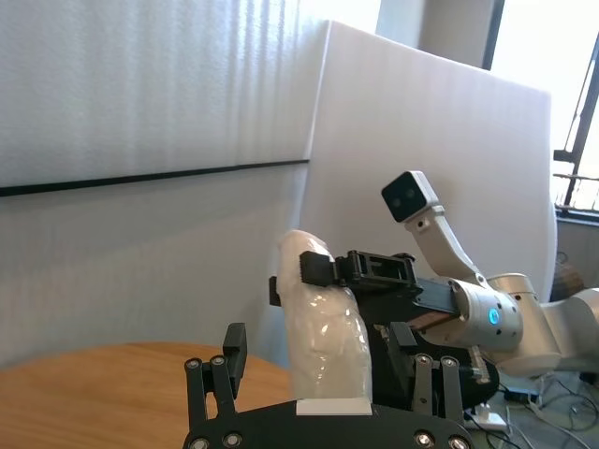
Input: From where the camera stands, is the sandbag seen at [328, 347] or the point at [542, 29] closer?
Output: It's the sandbag seen at [328, 347].
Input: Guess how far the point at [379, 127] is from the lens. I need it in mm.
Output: 1201 mm, roughly.
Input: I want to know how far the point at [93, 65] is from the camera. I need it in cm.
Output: Roughly 51.7 cm.
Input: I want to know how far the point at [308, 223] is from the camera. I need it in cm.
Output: It's roughly 133.1 cm from the lens.
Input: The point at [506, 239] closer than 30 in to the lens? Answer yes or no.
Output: No.
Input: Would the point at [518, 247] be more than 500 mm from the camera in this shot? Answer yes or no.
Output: Yes.
